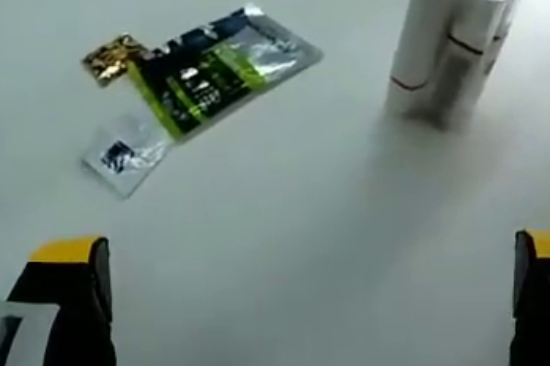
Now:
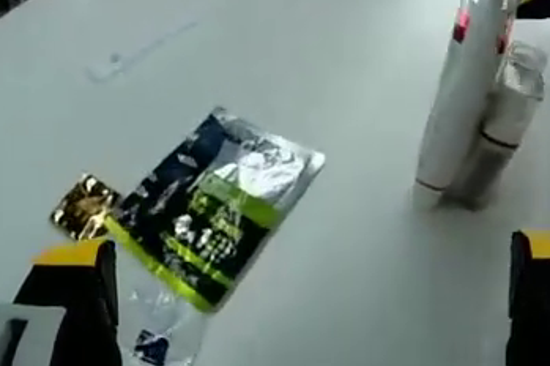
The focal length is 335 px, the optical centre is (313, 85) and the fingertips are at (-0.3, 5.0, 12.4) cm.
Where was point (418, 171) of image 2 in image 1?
[392, 70]
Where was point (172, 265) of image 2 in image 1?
[166, 101]
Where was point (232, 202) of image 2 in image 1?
[234, 67]
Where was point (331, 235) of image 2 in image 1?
[306, 108]
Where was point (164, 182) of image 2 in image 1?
[186, 45]
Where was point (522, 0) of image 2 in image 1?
out of view
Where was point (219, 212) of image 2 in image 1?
[221, 71]
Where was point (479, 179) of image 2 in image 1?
[447, 89]
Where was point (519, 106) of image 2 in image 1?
[485, 14]
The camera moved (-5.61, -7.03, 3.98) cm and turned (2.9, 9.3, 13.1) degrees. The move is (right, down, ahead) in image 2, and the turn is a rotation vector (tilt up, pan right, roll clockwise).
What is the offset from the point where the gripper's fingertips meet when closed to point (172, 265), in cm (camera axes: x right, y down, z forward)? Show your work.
Match in image 1: (166, 101)
Lens distortion: too large to triangulate
Estimated depth ≈ 19.9 cm
Right of the camera ≈ -10.1 cm
Down from the camera ≈ 12.9 cm
Offset = (right, down, depth) - fingertips = (-10.1, 12.9, 19.9) - (-0.3, 5.0, 12.4) = (-9.8, 7.9, 7.5) cm
Between the fingers? no
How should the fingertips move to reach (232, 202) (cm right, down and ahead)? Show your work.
Match in image 1: (234, 67)
Lens distortion: too large to triangulate
Estimated depth ≈ 24.2 cm
Right of the camera ≈ -6.2 cm
Down from the camera ≈ 9.1 cm
Offset = (right, down, depth) - fingertips = (-6.2, 9.1, 24.2) - (-0.3, 5.0, 12.4) = (-5.9, 4.1, 11.8) cm
Between the fingers? no
